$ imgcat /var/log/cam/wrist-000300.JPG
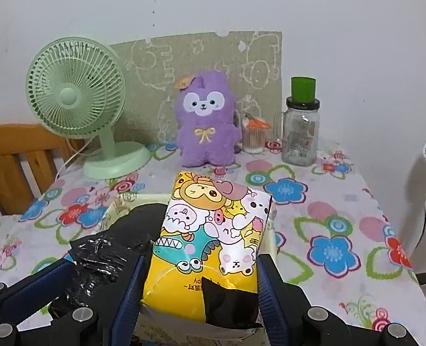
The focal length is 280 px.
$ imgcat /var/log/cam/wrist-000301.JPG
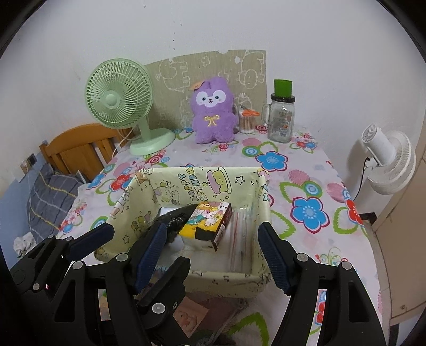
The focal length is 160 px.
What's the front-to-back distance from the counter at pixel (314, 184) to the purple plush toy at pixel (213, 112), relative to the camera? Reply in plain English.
By about 13.5 cm.

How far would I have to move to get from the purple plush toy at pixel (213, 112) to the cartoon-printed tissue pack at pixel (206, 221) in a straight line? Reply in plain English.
I get 34.8 cm.

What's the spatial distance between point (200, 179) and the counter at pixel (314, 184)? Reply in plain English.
Around 25.4 cm.

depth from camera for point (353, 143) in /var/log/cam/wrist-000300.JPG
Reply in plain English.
About 70.0 cm from the camera.

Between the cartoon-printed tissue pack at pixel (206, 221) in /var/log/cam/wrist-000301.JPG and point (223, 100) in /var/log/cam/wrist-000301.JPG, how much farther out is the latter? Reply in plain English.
Roughly 23.5 cm.

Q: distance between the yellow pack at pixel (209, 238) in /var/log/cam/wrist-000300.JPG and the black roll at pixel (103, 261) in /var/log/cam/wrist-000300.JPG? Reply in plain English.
It comes to 6.1 cm.

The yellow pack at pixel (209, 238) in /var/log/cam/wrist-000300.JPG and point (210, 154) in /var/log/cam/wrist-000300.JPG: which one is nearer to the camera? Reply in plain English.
The yellow pack at pixel (209, 238) in /var/log/cam/wrist-000300.JPG, by the look of it.

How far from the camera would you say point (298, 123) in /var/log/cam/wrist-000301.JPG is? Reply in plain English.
It's roughly 53.7 cm from the lens.

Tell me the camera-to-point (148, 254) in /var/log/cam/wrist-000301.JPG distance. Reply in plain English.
Close to 8.0 cm.

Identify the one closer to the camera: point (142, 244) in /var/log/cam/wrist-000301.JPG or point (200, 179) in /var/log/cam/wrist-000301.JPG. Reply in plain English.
Point (142, 244) in /var/log/cam/wrist-000301.JPG, by the look of it.

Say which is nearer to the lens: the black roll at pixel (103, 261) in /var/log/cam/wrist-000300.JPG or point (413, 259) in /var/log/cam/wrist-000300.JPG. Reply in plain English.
The black roll at pixel (103, 261) in /var/log/cam/wrist-000300.JPG is closer to the camera.

